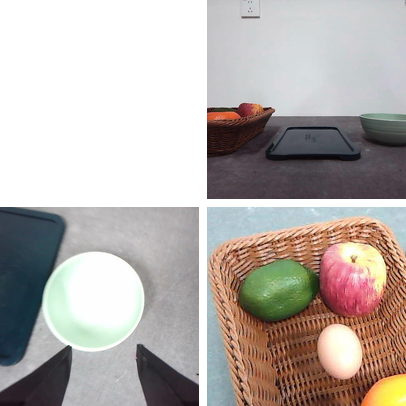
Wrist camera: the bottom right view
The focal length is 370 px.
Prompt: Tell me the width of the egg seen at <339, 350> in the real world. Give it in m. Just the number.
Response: 0.044

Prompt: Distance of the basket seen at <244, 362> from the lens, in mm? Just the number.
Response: 326

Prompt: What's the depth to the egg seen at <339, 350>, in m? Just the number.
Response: 0.351

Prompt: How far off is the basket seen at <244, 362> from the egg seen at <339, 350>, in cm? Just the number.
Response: 8.6

